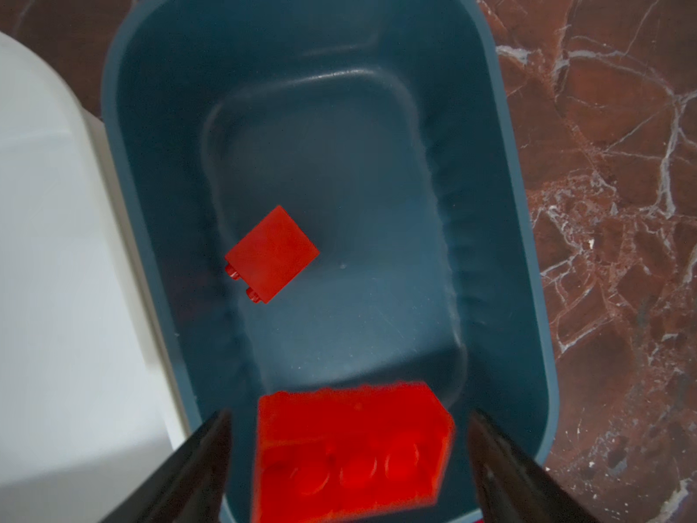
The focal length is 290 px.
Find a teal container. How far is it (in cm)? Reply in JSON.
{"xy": [331, 110], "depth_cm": 18.3}
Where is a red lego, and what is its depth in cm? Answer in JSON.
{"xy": [276, 249], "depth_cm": 15.2}
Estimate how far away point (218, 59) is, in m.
0.14
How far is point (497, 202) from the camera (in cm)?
14.5
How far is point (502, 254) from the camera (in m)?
0.15
